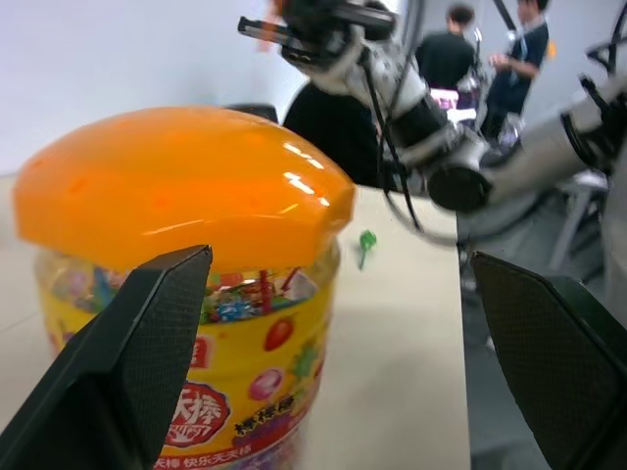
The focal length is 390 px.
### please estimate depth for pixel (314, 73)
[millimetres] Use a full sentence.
The z-distance from the camera to pixel (314, 73) is 320 mm.

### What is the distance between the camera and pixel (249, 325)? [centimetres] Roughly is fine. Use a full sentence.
Pixel (249, 325) is at a depth of 13 cm.

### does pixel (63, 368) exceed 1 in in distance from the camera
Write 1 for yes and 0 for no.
1

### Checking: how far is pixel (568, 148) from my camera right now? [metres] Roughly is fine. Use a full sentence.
The depth of pixel (568, 148) is 0.33 m.

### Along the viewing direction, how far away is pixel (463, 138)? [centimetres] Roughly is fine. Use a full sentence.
The estimated depth of pixel (463, 138) from the camera is 38 cm.

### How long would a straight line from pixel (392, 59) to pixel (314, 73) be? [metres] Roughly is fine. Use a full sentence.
Pixel (392, 59) and pixel (314, 73) are 0.07 m apart.

